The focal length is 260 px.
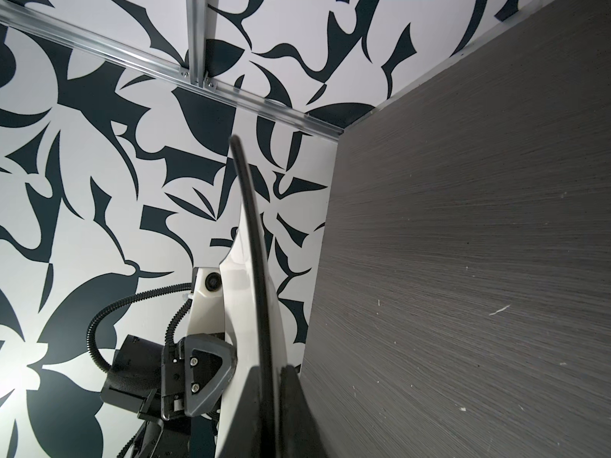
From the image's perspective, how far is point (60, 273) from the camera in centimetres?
50.5

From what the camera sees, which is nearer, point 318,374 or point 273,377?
point 273,377

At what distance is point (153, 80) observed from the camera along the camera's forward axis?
0.590 m

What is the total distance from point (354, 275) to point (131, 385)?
1.346 feet

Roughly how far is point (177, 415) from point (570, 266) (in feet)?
1.273

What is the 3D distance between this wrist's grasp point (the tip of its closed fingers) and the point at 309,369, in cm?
60.9

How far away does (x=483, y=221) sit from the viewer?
1.140 ft

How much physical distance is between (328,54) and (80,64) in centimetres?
55.5

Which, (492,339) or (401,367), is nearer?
(492,339)

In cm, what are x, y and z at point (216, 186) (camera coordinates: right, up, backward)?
(-23.9, 10.5, -65.3)

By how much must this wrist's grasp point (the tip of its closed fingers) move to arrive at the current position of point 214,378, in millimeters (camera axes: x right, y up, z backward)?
(-64, -67, -116)

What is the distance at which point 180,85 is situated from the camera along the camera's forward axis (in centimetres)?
61.4

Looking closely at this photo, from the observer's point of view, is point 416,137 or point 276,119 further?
point 276,119

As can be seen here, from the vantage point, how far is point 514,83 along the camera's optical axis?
350 mm

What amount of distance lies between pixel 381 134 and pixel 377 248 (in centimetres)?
23.0

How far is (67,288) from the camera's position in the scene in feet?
1.675

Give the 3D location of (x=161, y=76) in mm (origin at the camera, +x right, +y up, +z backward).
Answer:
(-355, 350, -591)

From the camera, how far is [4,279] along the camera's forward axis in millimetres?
462

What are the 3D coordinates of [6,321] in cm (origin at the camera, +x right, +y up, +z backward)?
(-63.8, -18.4, -46.2)

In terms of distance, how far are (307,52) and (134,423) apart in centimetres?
87.3

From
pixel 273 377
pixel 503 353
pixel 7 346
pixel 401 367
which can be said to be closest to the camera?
pixel 273 377

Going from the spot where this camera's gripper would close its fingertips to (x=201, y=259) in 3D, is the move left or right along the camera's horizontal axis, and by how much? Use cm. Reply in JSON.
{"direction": "left", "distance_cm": 25.8}

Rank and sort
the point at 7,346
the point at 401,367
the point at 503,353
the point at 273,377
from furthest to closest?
the point at 7,346
the point at 401,367
the point at 503,353
the point at 273,377

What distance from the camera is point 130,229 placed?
0.565 m

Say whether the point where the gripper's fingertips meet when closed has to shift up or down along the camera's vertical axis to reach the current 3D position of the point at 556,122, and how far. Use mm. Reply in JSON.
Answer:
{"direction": "up", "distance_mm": 155}

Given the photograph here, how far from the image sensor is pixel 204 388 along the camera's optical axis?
214mm

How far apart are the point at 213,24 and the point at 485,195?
51.8cm
